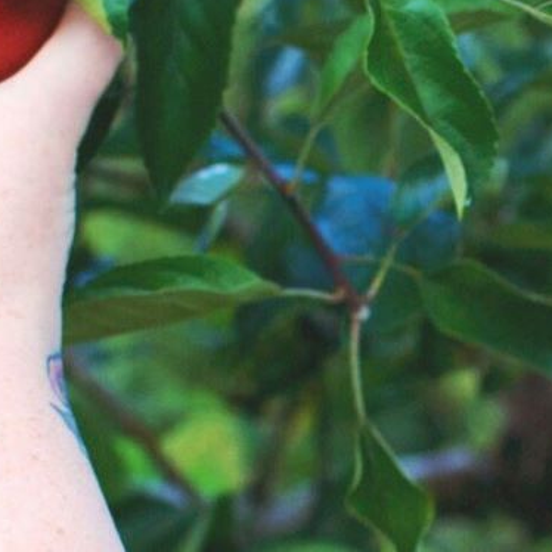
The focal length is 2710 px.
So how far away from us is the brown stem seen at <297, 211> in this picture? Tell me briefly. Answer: Roughly 0.853 meters from the viewpoint.
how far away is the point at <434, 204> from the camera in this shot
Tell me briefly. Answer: About 0.891 meters from the camera.
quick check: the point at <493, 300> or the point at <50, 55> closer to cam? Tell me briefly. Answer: The point at <50, 55> is the nearer one.
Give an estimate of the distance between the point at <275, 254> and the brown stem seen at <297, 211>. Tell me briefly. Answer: About 0.164 meters, straight-line.
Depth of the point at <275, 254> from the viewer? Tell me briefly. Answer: Roughly 1.015 meters from the viewpoint.
